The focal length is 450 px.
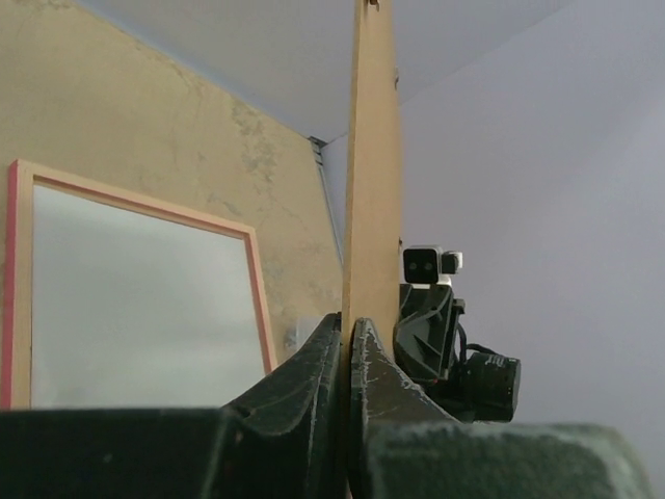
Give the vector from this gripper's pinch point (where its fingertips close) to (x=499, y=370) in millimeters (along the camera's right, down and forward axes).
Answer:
(174, 105, 316)

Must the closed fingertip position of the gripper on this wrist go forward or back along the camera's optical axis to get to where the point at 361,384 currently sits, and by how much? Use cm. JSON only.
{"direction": "back", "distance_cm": 5.7}

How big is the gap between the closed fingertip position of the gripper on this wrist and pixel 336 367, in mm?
37

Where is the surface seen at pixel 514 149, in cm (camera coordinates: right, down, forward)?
(35.8, -19.7, 84.5)

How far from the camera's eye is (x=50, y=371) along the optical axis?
448mm

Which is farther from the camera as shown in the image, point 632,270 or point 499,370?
point 632,270

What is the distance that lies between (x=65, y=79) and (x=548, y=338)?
81.8 centimetres

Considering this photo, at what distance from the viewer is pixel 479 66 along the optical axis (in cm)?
92.4

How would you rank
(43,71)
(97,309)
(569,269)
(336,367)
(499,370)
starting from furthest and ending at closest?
(569,269)
(43,71)
(97,309)
(499,370)
(336,367)

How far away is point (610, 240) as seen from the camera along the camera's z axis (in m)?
0.718

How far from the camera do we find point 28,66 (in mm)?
554

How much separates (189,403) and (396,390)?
1.720 ft

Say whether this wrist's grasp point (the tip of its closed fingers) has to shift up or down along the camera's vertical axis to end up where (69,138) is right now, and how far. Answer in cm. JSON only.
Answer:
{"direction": "up", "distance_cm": 15.7}

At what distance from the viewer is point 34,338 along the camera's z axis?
0.448 m

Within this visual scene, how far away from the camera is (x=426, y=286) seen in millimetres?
499

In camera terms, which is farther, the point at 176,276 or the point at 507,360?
the point at 176,276

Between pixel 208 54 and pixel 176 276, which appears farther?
pixel 208 54

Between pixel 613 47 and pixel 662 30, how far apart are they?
0.076 meters

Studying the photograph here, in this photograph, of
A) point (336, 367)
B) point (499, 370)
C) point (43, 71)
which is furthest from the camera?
point (43, 71)

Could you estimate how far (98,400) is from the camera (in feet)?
1.544

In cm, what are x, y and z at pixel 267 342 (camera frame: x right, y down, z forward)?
(-9.7, 14.1, 68.8)

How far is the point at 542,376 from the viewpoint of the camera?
2.450 feet

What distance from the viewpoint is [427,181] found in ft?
3.109

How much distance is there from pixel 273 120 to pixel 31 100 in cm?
48.1

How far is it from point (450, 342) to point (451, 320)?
24 millimetres

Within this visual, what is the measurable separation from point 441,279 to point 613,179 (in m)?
0.464

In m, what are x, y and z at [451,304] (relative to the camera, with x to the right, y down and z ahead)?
(0.125, 0.057, 0.457)
